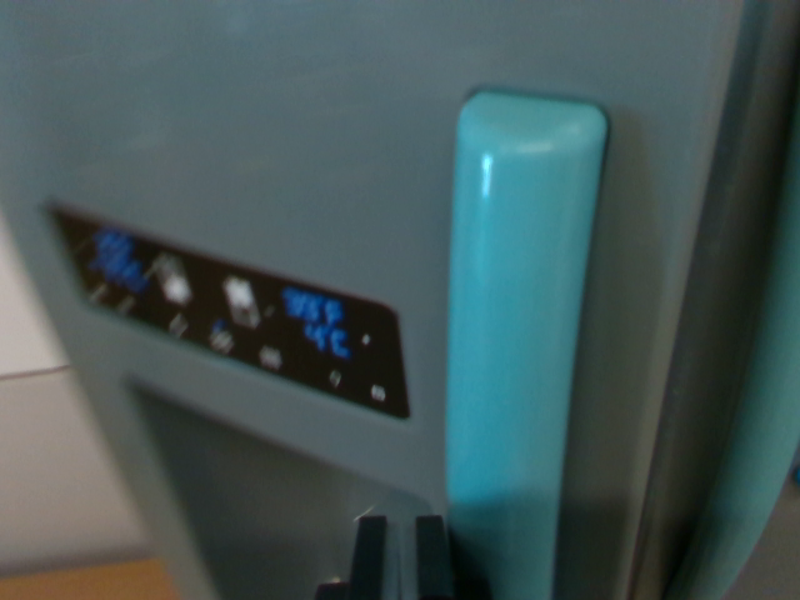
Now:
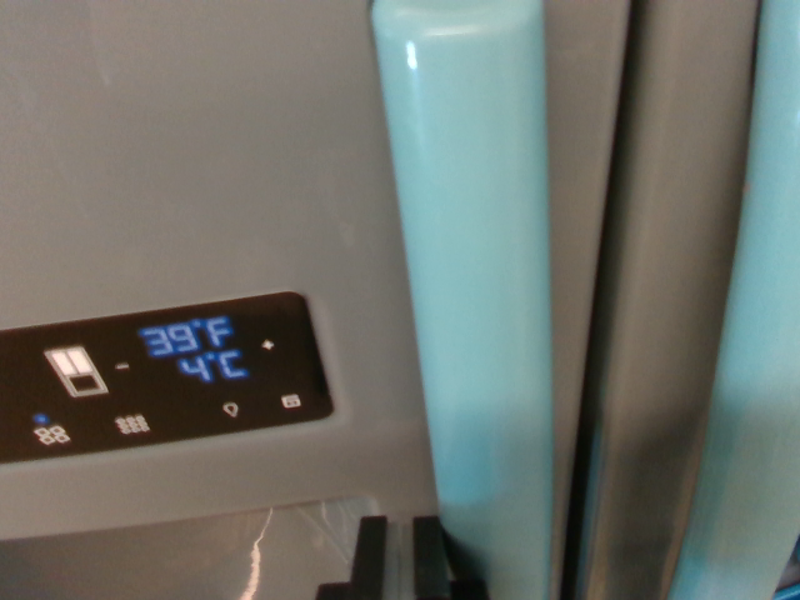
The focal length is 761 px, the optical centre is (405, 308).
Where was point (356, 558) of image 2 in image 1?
on the gripper
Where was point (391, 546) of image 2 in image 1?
on the gripper
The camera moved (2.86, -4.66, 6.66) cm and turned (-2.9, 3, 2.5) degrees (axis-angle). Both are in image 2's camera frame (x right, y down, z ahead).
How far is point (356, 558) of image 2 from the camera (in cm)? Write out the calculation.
In image 1: it moves with the camera, so can't triangulate
Estimated depth ≈ 13.1 cm
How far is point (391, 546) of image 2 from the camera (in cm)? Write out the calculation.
In image 1: it moves with the camera, so can't triangulate
Estimated depth ≈ 13.7 cm
